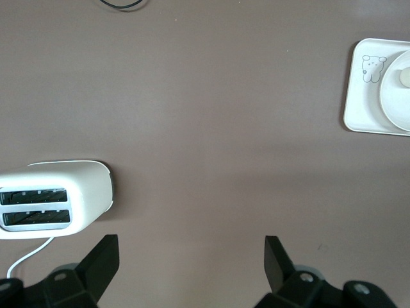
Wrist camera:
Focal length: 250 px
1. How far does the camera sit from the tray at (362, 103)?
approximately 614 millimeters
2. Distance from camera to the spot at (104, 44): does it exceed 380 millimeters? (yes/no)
yes
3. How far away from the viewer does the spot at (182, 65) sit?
approximately 596 millimeters
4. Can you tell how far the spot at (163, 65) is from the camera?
approximately 595 millimeters
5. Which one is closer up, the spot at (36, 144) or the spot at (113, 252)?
the spot at (113, 252)
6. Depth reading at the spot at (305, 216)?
approximately 650 millimeters
